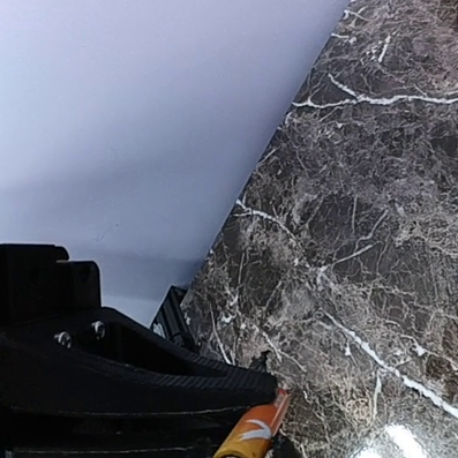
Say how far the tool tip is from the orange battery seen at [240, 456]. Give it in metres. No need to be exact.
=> 0.02m.
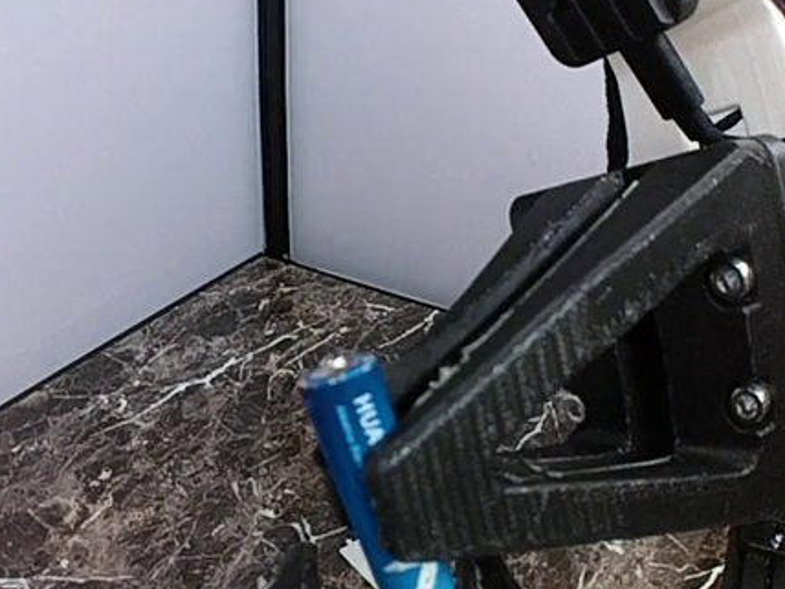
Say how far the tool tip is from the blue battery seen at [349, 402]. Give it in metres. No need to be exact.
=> 0.04m.
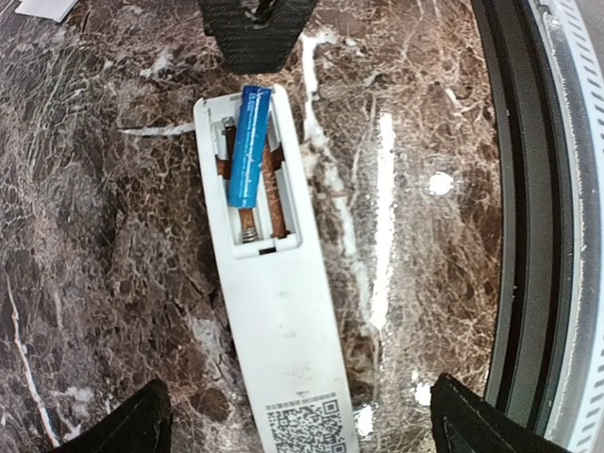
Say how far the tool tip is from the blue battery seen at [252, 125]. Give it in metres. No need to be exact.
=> 0.09m.
